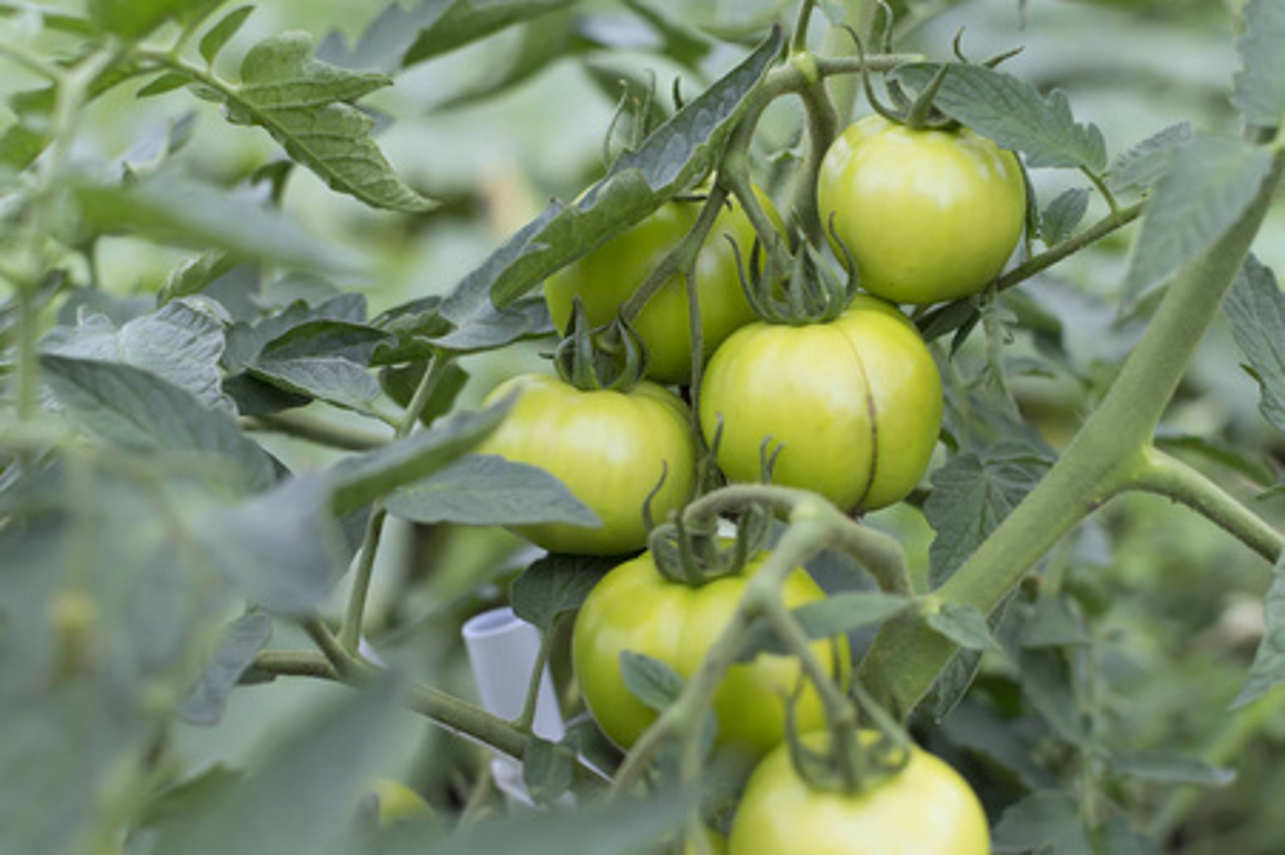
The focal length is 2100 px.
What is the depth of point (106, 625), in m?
0.375
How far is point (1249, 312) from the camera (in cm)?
56.9
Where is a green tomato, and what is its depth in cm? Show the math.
Pixel: (685, 648)
Opposite edges: (576, 628), (844, 682)
Span in the image = √((844 − 576)² + (682 − 628)²) = 273 px
Actual span ≈ 6.5 cm
Distance = focal length × actual span ÷ span in the image = 2100 × 6.5 ÷ 273 = 50.0 cm
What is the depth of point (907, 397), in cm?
53.2
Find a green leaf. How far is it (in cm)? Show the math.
Pixel: (614, 198)
Opposite edges: (454, 323), (779, 49)
Span in the image = √((779 − 454)² + (323 − 49)²) = 425 px
Actual span ≈ 10.6 cm
Distance = focal length × actual span ÷ span in the image = 2100 × 10.6 ÷ 425 = 52.4 cm
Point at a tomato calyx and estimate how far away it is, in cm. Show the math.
Pixel: (799, 286)
Opposite edges: (742, 286), (856, 286)
Span in the image = 856 − 742 = 114 px
Actual span ≈ 2.9 cm
Distance = focal length × actual span ÷ span in the image = 2100 × 2.9 ÷ 114 = 53.4 cm
